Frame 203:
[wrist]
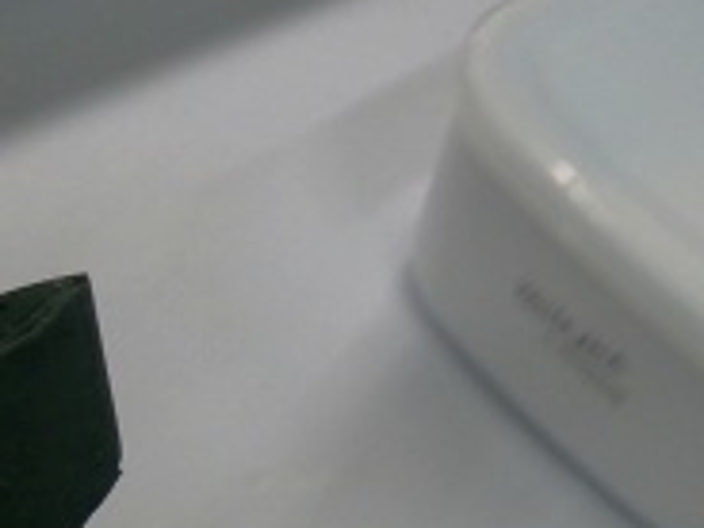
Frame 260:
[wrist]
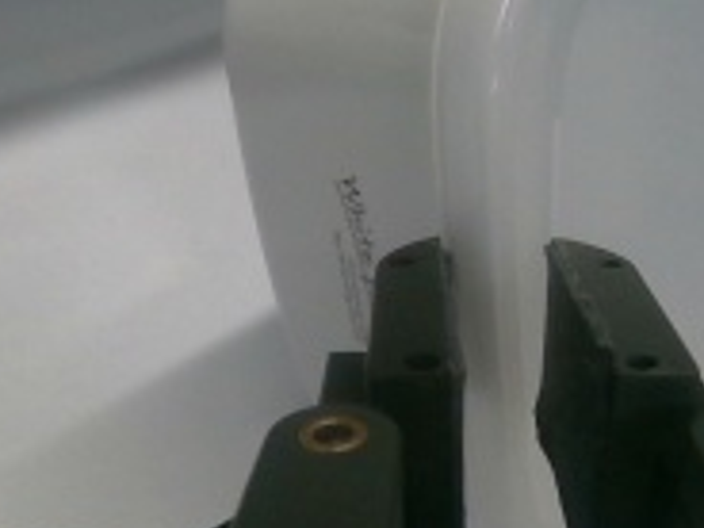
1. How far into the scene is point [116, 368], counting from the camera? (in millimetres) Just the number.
182
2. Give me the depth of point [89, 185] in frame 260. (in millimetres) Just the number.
209
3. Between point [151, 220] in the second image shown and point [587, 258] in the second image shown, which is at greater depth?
point [151, 220] in the second image shown
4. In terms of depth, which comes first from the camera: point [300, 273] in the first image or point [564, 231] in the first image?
point [564, 231] in the first image
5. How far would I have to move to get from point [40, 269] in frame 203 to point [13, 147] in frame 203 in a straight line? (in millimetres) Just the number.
35
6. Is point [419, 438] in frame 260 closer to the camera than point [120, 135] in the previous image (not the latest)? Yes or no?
yes
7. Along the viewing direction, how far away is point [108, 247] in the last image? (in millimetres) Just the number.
200
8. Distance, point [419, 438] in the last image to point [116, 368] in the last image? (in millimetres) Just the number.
118
